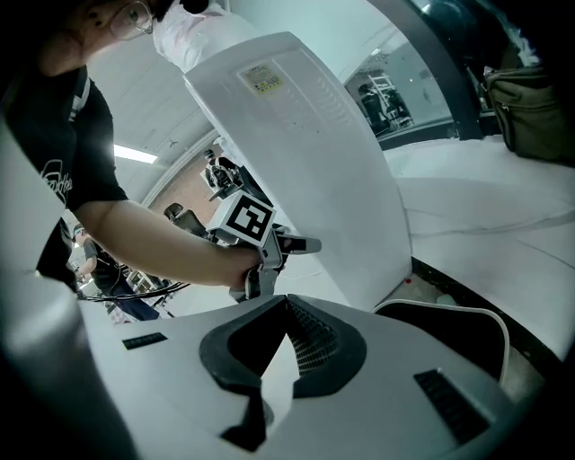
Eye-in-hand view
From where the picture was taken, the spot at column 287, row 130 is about 21 cm away.
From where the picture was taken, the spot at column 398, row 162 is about 33 cm away.
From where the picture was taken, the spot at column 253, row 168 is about 22 cm away.
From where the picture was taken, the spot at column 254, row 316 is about 7 cm away.
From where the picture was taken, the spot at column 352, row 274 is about 33 cm away.
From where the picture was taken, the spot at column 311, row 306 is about 8 cm away.
